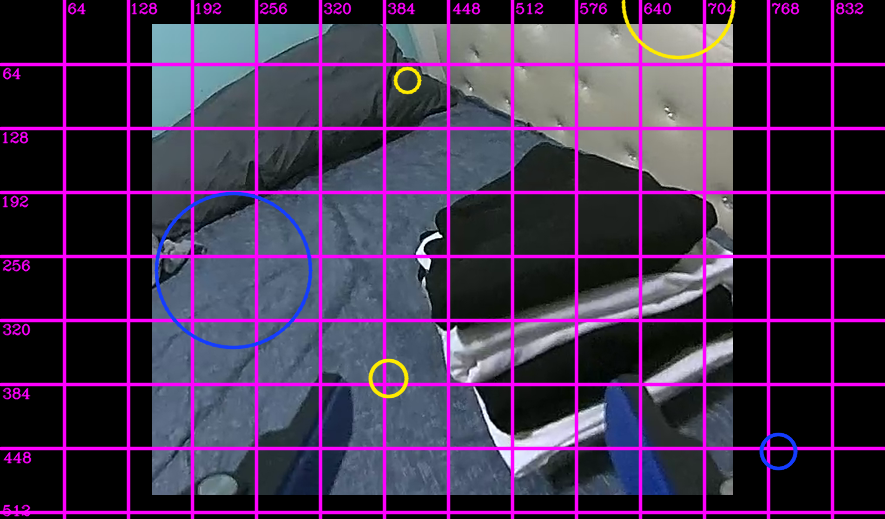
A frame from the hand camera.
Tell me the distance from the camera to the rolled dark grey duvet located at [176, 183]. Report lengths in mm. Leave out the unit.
1121

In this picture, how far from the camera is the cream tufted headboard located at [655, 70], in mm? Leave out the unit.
622

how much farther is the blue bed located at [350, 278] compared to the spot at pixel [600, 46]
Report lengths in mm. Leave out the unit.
138

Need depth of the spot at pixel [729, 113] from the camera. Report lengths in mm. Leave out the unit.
535

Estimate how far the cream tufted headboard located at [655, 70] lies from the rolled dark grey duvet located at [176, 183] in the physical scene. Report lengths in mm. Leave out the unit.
1024

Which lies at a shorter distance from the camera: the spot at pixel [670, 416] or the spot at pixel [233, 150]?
spot at pixel [670, 416]

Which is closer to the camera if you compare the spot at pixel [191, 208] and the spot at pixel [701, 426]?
spot at pixel [701, 426]

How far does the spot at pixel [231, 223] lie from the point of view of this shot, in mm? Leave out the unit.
1144

